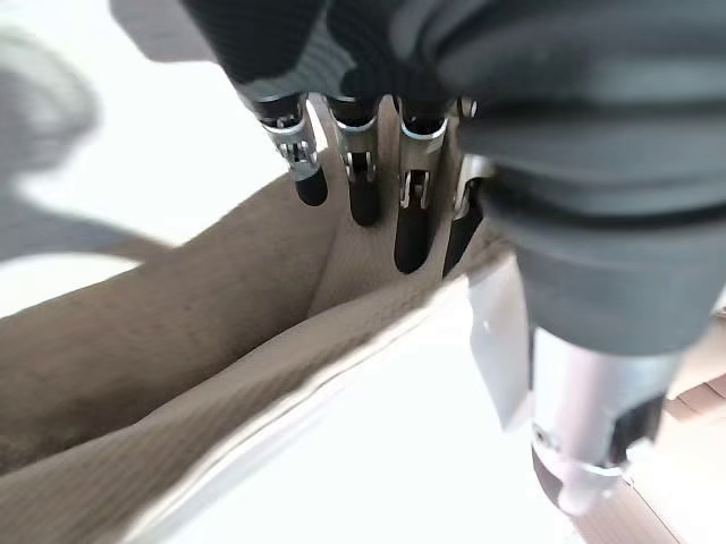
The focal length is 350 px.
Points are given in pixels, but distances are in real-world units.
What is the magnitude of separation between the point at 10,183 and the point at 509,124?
5.64 inches

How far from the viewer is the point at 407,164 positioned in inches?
4.62

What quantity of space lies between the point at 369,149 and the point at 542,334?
0.297 ft

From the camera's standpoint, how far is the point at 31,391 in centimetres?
13.8

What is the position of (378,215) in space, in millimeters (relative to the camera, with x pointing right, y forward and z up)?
(3, 154, 33)

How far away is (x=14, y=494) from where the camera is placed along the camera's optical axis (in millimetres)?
96

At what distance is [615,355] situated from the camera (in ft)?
0.212

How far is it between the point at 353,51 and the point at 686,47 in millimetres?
46

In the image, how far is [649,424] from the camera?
7.4 centimetres

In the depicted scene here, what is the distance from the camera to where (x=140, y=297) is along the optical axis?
141mm

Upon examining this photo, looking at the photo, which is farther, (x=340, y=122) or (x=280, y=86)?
(x=340, y=122)

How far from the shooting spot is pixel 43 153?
11.0cm

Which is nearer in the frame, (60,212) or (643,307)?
(643,307)

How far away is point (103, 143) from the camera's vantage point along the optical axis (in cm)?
11.5

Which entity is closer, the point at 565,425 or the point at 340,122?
the point at 565,425

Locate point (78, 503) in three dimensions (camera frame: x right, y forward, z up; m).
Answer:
(-0.075, 0.091, -0.054)

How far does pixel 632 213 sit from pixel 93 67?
14.4 cm

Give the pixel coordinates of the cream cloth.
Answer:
[171, 319]
